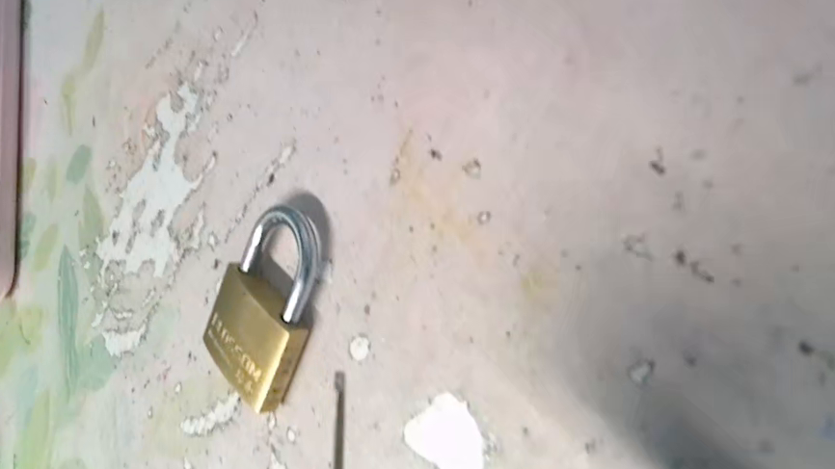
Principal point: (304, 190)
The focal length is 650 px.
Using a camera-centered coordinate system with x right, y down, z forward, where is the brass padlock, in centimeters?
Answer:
[-2.0, 2.8, 18.5]
